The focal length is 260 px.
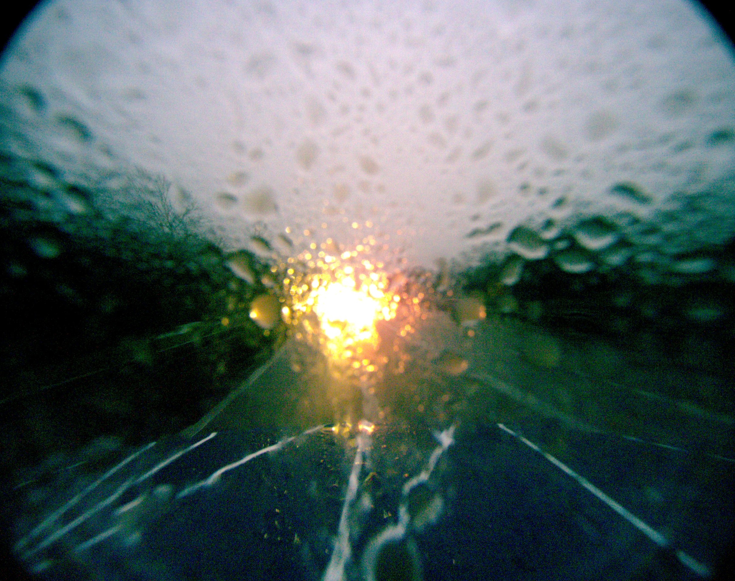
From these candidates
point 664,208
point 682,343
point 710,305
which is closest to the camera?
point 682,343

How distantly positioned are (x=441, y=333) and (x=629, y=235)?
45989 mm

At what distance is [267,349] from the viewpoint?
7.32 metres

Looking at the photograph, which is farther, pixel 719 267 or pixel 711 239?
pixel 711 239

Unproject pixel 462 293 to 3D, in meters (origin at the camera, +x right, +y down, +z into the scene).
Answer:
(25.14, 0.13, 69.77)

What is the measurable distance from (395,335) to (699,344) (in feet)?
30.9

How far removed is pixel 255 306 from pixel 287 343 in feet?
73.6

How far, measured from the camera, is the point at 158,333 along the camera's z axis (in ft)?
42.2

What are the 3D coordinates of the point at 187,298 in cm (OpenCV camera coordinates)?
(-1350, 35, 1923)

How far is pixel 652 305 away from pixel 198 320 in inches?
1743

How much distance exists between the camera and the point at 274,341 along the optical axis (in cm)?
834

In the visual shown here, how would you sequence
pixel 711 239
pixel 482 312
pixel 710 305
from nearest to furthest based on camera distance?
1. pixel 482 312
2. pixel 710 305
3. pixel 711 239

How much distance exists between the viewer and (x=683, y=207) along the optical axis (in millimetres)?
35847

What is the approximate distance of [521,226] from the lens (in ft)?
146

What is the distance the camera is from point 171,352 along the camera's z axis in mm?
6374

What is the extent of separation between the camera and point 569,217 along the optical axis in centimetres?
3671

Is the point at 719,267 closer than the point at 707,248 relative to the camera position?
Yes

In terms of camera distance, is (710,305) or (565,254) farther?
(565,254)

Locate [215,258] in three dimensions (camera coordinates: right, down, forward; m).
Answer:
(-10.74, -2.46, 18.00)

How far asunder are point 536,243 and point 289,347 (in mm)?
48033

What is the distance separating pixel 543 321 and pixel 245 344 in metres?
14.9

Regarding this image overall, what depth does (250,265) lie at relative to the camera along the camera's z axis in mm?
38491

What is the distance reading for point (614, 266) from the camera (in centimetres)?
3310
